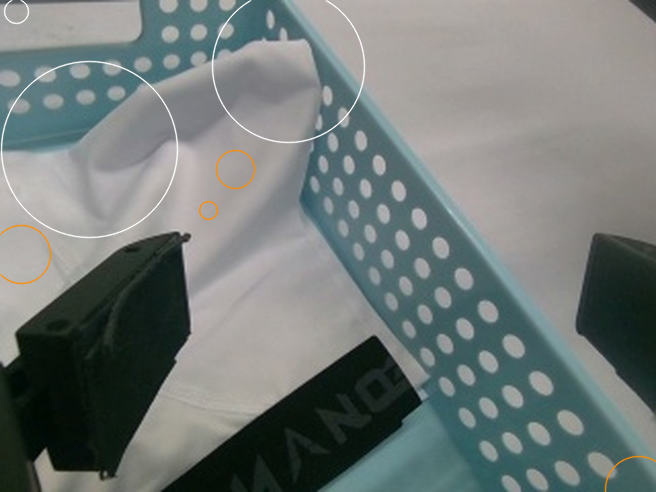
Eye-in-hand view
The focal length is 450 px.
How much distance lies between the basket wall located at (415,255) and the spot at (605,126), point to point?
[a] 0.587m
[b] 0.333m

b

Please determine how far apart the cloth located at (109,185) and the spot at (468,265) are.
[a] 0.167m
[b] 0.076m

a

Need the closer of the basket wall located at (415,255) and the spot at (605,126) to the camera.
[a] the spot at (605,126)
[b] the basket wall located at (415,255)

b

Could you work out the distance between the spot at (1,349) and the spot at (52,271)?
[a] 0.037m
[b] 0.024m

a

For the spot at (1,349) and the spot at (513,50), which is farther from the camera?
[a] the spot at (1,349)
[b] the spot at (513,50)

b

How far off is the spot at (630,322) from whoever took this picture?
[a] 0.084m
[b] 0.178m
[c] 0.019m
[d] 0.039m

a

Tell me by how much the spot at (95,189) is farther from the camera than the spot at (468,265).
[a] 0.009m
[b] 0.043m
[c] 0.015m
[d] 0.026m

b

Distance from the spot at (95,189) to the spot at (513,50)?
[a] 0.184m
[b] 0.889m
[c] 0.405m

c

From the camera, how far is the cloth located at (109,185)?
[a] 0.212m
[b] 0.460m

a

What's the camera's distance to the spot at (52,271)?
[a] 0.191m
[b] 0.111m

a

